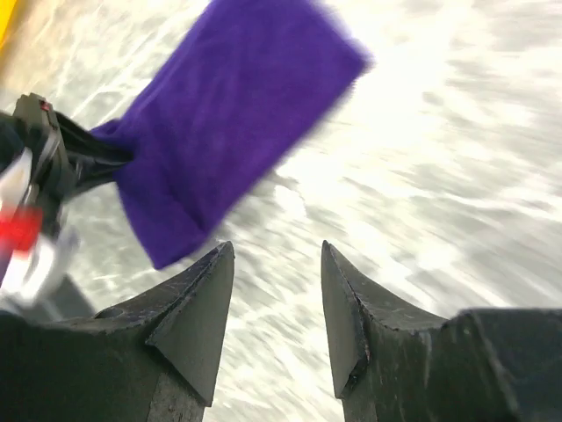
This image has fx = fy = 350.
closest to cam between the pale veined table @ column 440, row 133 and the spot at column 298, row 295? The pale veined table @ column 440, row 133
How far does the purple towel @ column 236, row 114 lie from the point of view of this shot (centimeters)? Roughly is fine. 32 centimeters
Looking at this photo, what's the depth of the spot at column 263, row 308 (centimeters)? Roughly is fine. 33 centimeters
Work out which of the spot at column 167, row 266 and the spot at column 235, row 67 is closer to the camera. The spot at column 235, row 67
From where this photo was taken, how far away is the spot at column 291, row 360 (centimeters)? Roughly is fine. 33 centimeters
